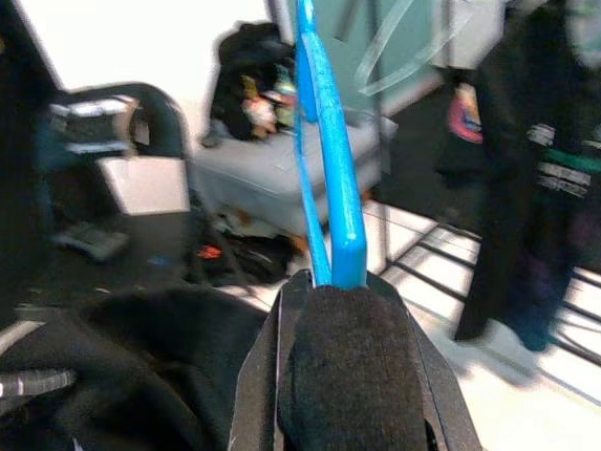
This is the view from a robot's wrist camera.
Tell me how far into the scene the surface at (x=56, y=288) sits, measured from the camera. Measure in centimetres. No need to be exact. 90 cm
Can you tell how far the surface at (x=543, y=146) is from the camera? Measure in centimetres. No need to be exact. 67 cm
Say the depth of the surface at (x=468, y=127). Measure in centimetres. No need to be exact. 70 cm
the surface at (x=90, y=128) vs the surface at (x=419, y=345), which is further away the surface at (x=90, y=128)
depth check: the surface at (x=454, y=427) vs the surface at (x=62, y=238), which is farther the surface at (x=62, y=238)
What is the true 3D distance from the surface at (x=56, y=288) to the surface at (x=62, y=238)? Measure in centimetres. No need to be exact. 17 cm
